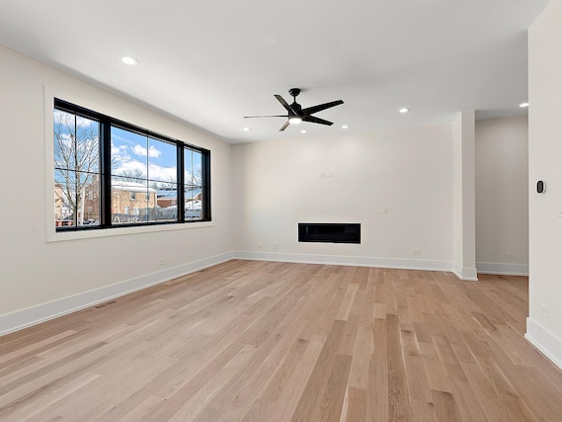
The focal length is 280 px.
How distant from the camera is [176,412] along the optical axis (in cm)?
157

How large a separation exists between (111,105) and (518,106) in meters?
5.88

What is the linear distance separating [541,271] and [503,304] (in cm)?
132

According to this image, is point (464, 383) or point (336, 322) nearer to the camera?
point (464, 383)

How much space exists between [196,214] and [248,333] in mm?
3491

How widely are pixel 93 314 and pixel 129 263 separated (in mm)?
957

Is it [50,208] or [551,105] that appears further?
[50,208]

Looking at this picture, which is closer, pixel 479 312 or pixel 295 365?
pixel 295 365

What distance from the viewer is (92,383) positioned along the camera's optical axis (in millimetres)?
1839

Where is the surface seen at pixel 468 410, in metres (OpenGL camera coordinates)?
(1.06, -1.13, -1.55)

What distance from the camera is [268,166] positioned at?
6.31 m

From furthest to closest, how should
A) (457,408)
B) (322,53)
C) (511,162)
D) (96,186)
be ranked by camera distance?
(511,162) > (96,186) > (322,53) > (457,408)

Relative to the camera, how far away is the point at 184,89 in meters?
3.55

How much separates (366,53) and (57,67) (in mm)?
3285

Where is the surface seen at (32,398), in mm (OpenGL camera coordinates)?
(-1516, -1144, -1701)

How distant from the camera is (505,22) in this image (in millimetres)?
2267

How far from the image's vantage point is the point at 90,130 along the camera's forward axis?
11.7ft

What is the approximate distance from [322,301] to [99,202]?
3.18 meters

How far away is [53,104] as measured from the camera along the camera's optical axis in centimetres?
307

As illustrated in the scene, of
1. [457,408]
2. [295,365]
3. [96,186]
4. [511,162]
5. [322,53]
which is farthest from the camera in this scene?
[511,162]

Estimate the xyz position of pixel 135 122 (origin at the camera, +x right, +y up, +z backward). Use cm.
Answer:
(-211, 130, -405)

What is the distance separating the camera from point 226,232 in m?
6.34

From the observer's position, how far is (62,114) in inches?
128
